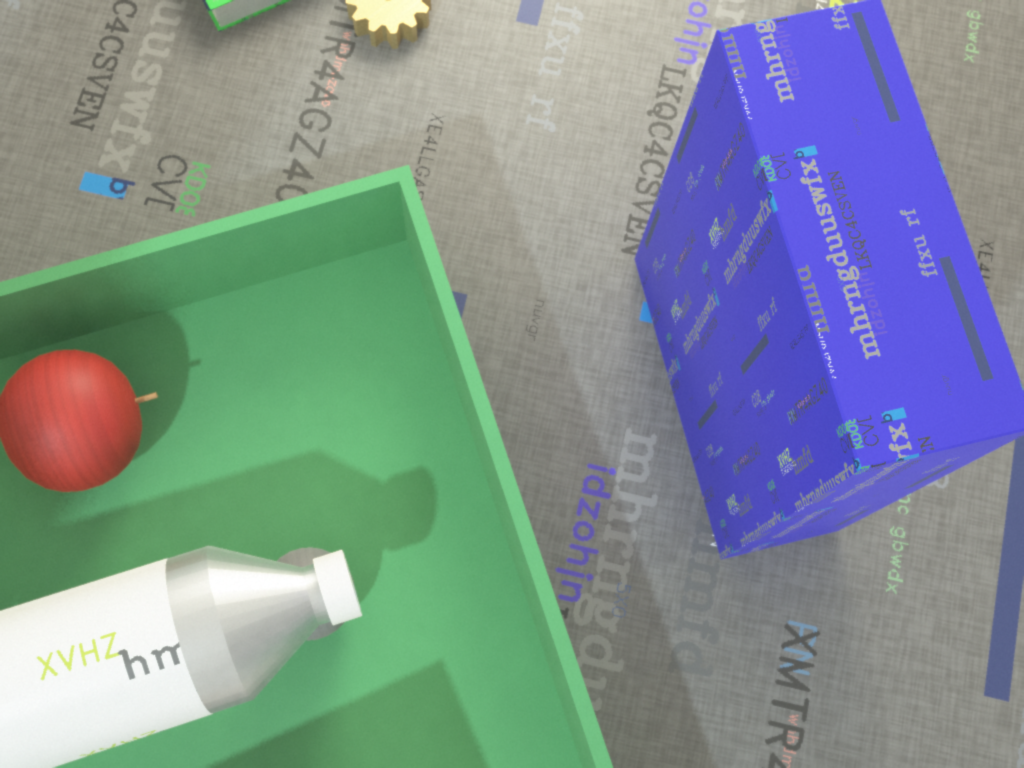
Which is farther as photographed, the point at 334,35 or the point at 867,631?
the point at 334,35

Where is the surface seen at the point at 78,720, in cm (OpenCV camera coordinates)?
(-17.2, 13.4, 48.1)

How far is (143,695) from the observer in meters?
0.485

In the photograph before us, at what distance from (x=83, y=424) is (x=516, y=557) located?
20.6cm

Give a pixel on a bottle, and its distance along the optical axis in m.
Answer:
(155,648), 0.484 m

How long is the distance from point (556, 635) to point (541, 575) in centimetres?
2.6

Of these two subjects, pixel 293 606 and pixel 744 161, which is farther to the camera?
pixel 293 606

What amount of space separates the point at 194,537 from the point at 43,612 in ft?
0.346

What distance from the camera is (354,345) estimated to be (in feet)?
2.036

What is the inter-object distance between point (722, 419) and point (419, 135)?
24.0 centimetres

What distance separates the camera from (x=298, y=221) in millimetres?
574

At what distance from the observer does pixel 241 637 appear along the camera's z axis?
1.614 ft

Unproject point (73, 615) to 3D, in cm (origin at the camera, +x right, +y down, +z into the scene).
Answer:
(-17.7, 9.4, 49.0)

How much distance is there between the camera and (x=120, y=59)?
0.663 m

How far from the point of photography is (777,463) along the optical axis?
472mm

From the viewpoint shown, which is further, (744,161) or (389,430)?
(389,430)

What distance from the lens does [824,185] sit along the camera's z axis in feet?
1.357

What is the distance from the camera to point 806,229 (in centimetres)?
40.9
